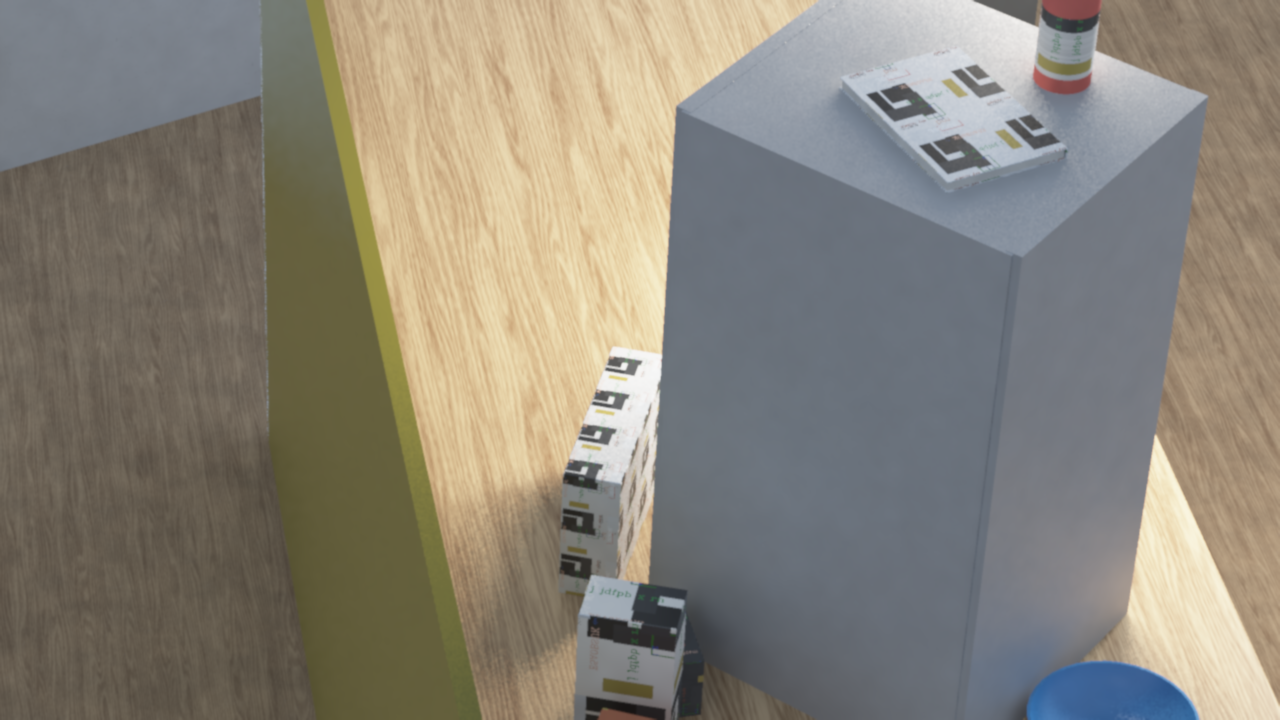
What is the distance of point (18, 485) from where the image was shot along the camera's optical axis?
5.359m

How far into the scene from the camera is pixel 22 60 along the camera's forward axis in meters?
5.856

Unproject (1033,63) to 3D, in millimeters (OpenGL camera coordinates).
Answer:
(358, 270, -3579)

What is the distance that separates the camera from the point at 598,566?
387.8 cm

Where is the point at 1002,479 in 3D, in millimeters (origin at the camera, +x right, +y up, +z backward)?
(323, -106, -3500)

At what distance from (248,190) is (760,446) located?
2.424 meters

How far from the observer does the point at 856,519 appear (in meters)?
3.611

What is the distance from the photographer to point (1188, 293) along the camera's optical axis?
5.829 meters

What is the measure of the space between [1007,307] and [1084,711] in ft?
1.908

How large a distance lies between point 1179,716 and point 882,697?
0.297 meters

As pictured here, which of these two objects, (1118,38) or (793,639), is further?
(1118,38)

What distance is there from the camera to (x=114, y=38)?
5.926m

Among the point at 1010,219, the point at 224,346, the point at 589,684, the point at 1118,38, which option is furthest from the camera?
the point at 1118,38

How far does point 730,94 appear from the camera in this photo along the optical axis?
3517 millimetres

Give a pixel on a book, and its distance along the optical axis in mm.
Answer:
(952, 119), 3480 mm

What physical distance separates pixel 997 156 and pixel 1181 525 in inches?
28.90

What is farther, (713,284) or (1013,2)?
(1013,2)

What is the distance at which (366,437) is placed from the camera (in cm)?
410.0
